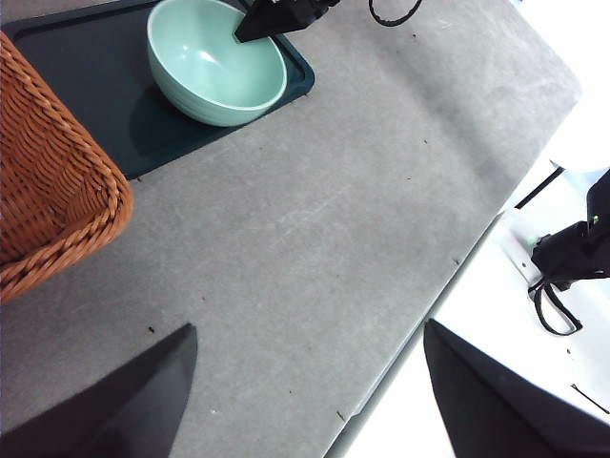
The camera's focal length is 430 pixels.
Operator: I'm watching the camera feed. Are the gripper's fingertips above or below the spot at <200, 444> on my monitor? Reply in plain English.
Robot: In the image, the gripper's fingertips are above the spot at <200, 444>.
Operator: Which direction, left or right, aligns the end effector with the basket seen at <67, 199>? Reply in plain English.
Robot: Relative to my fingers, the basket seen at <67, 199> is on my left.
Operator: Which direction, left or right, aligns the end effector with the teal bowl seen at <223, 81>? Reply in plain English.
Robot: Relative to my fingers, the teal bowl seen at <223, 81> is on my left.
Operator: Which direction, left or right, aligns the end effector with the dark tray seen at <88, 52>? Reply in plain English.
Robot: Relative to my fingers, the dark tray seen at <88, 52> is on my left.
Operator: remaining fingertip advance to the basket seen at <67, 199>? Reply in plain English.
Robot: The forward distance from the fingertips along the approach axis to the basket seen at <67, 199> is 17.9 cm.
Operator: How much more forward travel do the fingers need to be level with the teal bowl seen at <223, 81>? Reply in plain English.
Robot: Along the gripper's pointing direction, the teal bowl seen at <223, 81> lies ahead of the fingertips by 34.2 cm.
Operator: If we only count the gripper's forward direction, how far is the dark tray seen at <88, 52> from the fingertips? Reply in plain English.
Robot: The approach depth from the fingertips to the dark tray seen at <88, 52> is about 30.2 cm.
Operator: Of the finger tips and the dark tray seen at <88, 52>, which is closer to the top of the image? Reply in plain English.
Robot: The dark tray seen at <88, 52> is closer to the top edge than the finger tips.
